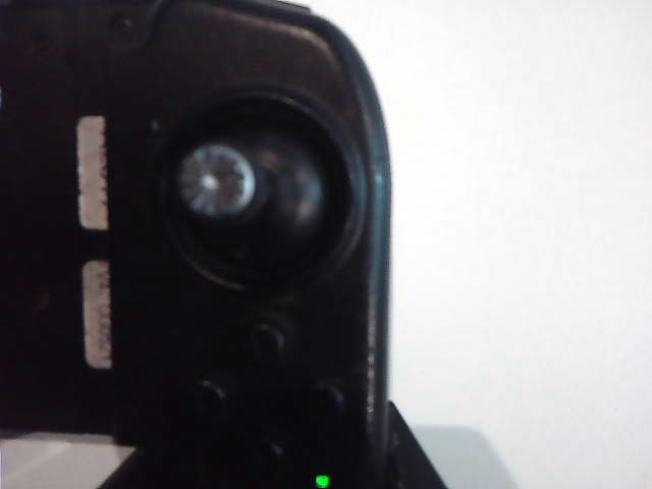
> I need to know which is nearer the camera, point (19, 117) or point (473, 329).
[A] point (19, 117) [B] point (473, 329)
A
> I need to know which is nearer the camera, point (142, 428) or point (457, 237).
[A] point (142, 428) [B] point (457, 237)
A
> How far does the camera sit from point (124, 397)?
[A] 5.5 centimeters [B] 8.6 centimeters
B
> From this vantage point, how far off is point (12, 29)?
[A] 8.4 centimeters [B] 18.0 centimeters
A
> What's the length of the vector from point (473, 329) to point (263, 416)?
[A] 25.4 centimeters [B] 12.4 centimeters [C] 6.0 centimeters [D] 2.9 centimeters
C
